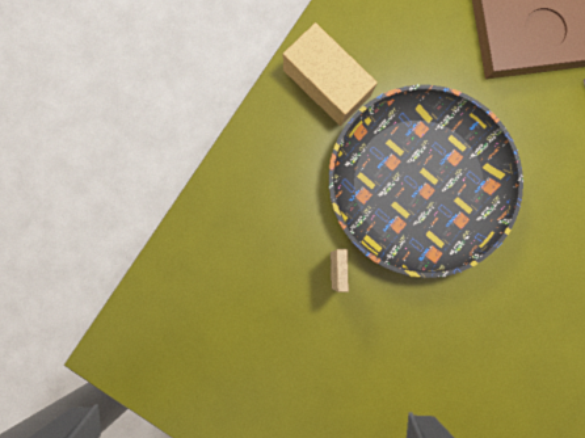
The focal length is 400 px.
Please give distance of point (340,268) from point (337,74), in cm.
Approx. 22.0 centimetres
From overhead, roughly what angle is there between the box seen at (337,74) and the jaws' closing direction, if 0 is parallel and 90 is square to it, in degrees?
Approx. 44°
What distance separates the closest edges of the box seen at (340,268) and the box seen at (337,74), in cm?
Approx. 15.3 centimetres
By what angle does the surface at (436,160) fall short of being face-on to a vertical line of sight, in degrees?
Approx. 0°
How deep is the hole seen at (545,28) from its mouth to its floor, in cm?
Approx. 0.4 centimetres
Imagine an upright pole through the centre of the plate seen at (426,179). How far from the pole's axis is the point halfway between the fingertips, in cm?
Approx. 21.4 centimetres
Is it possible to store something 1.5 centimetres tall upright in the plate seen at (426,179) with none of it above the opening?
Yes
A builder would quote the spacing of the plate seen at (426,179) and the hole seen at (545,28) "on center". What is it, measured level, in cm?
Approx. 23.9 centimetres
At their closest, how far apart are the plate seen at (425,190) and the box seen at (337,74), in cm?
Approx. 0.6 centimetres
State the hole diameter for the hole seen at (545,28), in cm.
Approx. 5.2 centimetres
